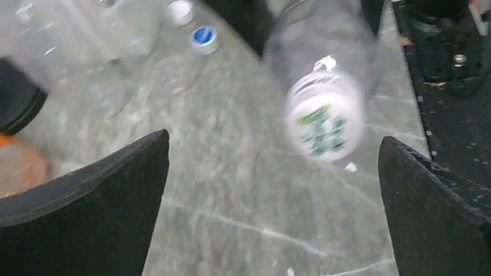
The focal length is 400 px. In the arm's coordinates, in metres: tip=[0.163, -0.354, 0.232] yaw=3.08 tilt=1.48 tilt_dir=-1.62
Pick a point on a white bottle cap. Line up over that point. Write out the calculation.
White bottle cap: pixel (203, 39)
Where the gripper would land: (320, 265)
Offset right in the image ≈ -0.124 m
Offset up in the image ≈ 0.241 m
Image right, in the arm's axes = (cos(yaw), sin(yaw)) = (cos(3.08), sin(3.08)) = (-0.998, 0.062)
Image up, in the arm's axes = (-sin(yaw), cos(yaw)) = (-0.062, -0.998)
Move = offset right × image right + offset up × image up = -0.124 × (-0.998, 0.062) + 0.241 × (-0.062, -0.998) = (0.109, -0.248) m
New position = tip + move = (0.163, -0.354) + (0.109, -0.248) = (0.272, -0.602) m
Distance to move = √(0.109² + (-0.248)²) = 0.271 m
Lined up before the move (within 0.02 m)? 0.271 ≥ 0.02, so no
